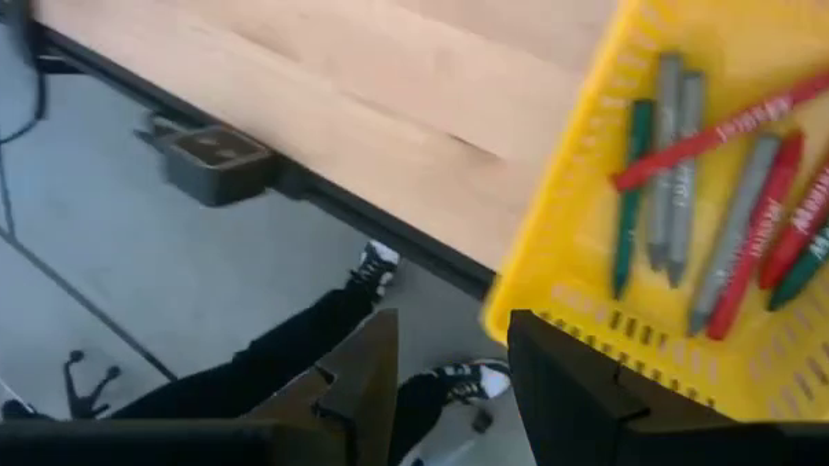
Is the crayon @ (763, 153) located right of the jaws in this frame?
Answer: Yep
Picture-wise, does getting the crayon to the yellow bin @ (778, 373) require moving it down or up?
Answer: Down
Move the yellow bin @ (778, 373), not the camera: which way, horizontally, gets it centred in the image?
Answer: Left
